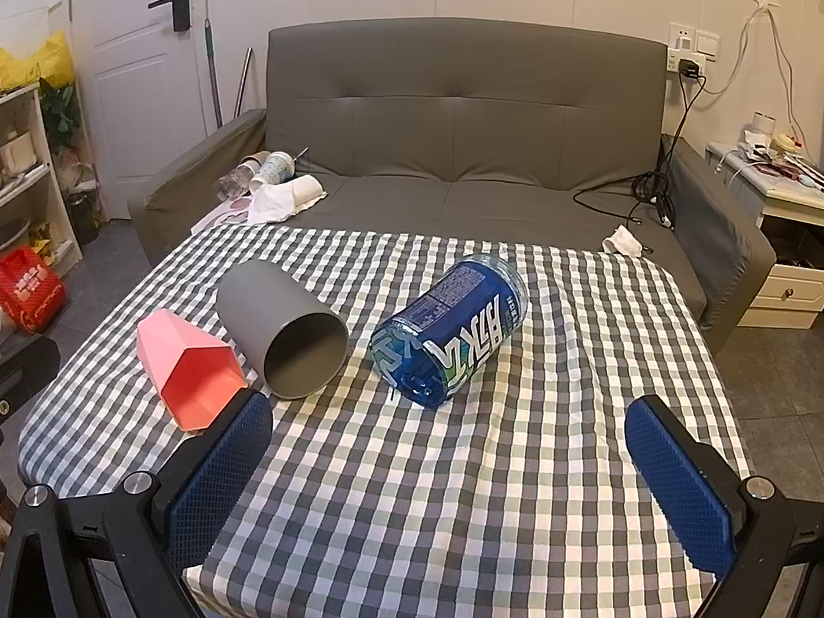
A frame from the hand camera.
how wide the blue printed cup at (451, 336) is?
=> roughly 0.062 metres
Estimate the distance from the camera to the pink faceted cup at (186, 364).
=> Its depth is about 0.227 metres.
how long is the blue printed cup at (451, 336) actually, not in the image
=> Probably 0.122 metres.
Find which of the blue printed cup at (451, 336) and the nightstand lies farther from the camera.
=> Looks like the nightstand.
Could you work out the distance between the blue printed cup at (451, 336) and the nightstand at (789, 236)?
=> I get 1.368 metres.
